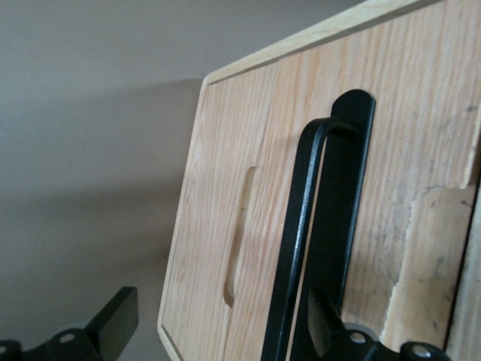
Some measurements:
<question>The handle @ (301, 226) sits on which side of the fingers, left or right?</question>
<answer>Pretty sure it's right.</answer>
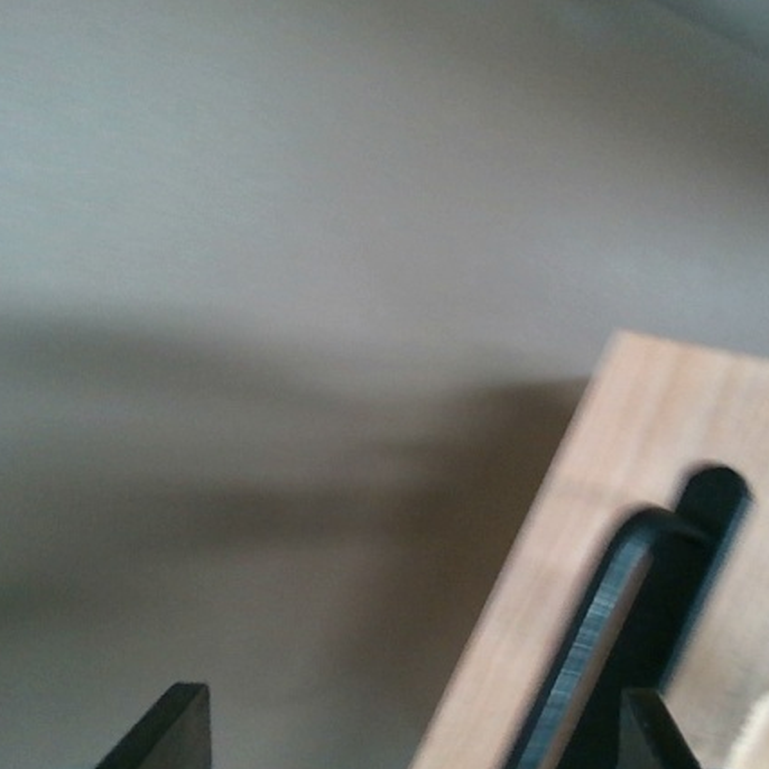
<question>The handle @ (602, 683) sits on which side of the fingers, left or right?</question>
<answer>Pretty sure it's right.</answer>
